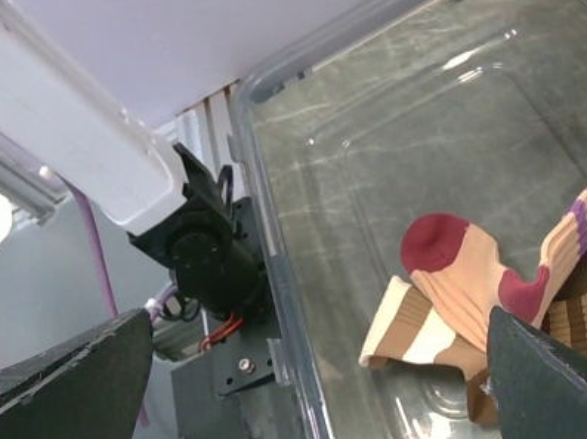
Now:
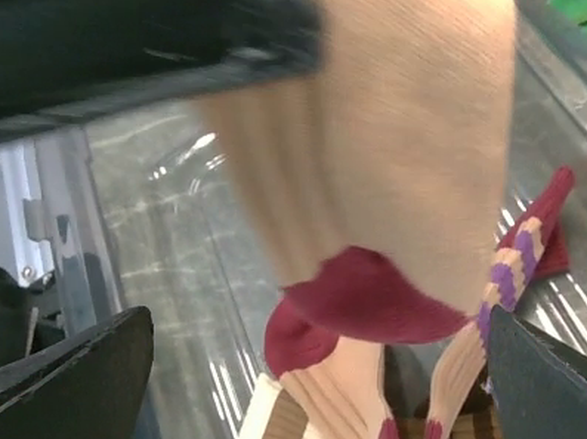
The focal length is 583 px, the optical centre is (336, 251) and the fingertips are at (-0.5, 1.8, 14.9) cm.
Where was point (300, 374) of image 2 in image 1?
[428, 275]
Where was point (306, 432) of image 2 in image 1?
[430, 313]
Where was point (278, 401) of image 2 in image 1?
[408, 293]
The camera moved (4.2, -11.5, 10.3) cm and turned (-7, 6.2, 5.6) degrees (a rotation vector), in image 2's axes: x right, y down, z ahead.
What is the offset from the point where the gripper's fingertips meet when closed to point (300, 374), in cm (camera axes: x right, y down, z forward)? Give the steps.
Same point in image 1: (428, 275)
Lens distortion: small
Without the rotation = (428, 275) rotated by (7, -6.2, -5.6) degrees = (363, 198)
Parallax in y = 198 − 374 = -176 px
Pixels from centre = 198 − 251 = -53 px
Depth = (focal length × move down − pixels from centre × move ahead) ÷ parallax = (583 × (-11.5) − (-53) × 10.3) ÷ (-176) = (-6704.5 − (-545.9)) ÷ (-176) = -6158.6 ÷ (-176) = 35.0 cm
Right of the camera = (x − centre x) × depth ÷ focal length = (300 − 336) × 35.0 ÷ 583 = -2.2 cm
Down from the camera = (y − centre y) × depth ÷ focal length = (374 − 251) × 35.0 ÷ 583 = 7.4 cm
Offset = (right, down, depth) − fingertips = (-2.2, 7.4, 35.0) − (-0.5, 1.8, 14.9) = (-1.7, 5.6, 20.1) cm
Is that point where the fingertips would close? no
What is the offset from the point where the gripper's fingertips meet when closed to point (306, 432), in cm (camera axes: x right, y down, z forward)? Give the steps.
Same point in image 1: (430, 313)
Lens distortion: small
Without the rotation = (430, 313) rotated by (7, -6.2, -5.6) degrees = (368, 235)
Parallax in y = 235 − 432 = -197 px
Pixels from centre = 235 − 251 = -16 px
Depth = (focal length × move down − pixels from centre × move ahead) ÷ parallax = (583 × (-11.5) − (-16) × 10.3) ÷ (-197) = (-6704.5 − (-164.8)) ÷ (-197) = -6539.7 ÷ (-197) = 33.2 cm
Right of the camera = (x − centre x) × depth ÷ focal length = (306 − 336) × 33.2 ÷ 583 = -1.7 cm
Down from the camera = (y − centre y) × depth ÷ focal length = (432 − 251) × 33.2 ÷ 583 = 10.3 cm
Offset = (right, down, depth) − fingertips = (-1.7, 10.3, 33.2) − (-0.5, 1.8, 14.9) = (-1.2, 8.5, 18.3) cm
Is that point where the fingertips would close? no
